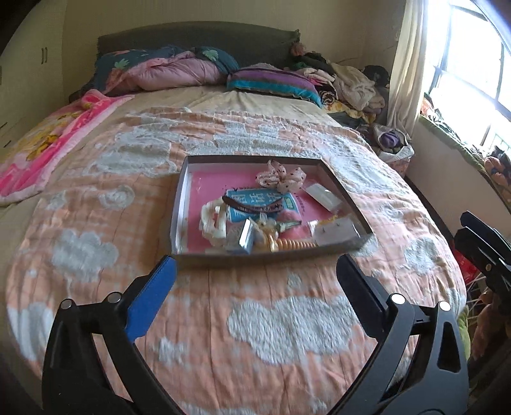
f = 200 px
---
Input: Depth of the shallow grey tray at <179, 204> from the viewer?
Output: 29.1 centimetres.
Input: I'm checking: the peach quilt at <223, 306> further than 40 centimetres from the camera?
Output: No.
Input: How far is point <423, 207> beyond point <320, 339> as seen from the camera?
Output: 23.8 centimetres.
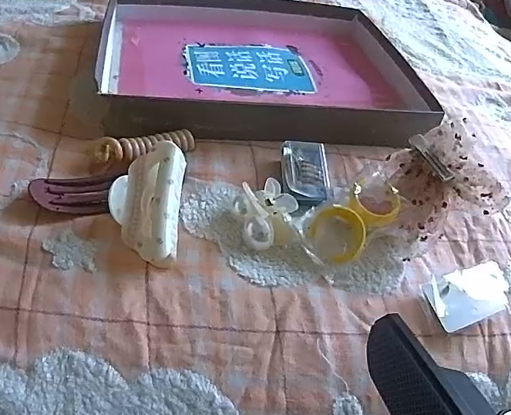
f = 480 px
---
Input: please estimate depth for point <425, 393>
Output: 8.9 centimetres.
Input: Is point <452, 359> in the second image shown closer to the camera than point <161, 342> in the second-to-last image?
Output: No.
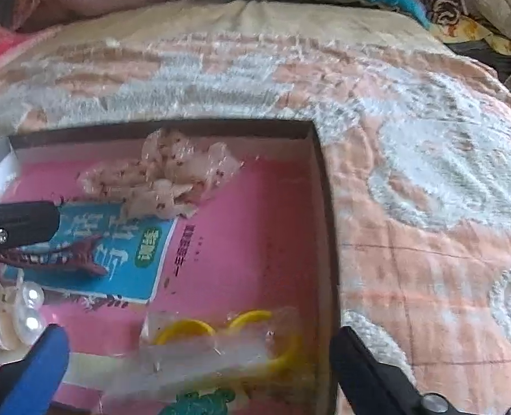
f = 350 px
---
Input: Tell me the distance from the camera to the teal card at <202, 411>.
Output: 14.1 centimetres.
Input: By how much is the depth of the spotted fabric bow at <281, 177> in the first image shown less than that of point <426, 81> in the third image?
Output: 7.1 centimetres.
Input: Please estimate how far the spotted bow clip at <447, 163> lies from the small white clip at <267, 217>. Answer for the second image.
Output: 13.8 centimetres.
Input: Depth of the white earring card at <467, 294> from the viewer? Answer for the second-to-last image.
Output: 30.9 centimetres.
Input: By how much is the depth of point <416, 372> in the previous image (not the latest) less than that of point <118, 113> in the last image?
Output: 27.5 centimetres.
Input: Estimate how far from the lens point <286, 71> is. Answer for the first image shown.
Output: 108.5 centimetres.
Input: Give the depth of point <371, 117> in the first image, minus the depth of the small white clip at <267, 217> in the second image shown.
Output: 119.8 centimetres.
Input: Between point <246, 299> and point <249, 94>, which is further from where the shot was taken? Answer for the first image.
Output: Point <249, 94>.
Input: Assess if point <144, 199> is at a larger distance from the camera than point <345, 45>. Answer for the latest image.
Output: No.
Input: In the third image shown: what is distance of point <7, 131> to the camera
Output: 35.9 centimetres.
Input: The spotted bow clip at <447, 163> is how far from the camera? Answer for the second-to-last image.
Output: 32.2 centimetres.
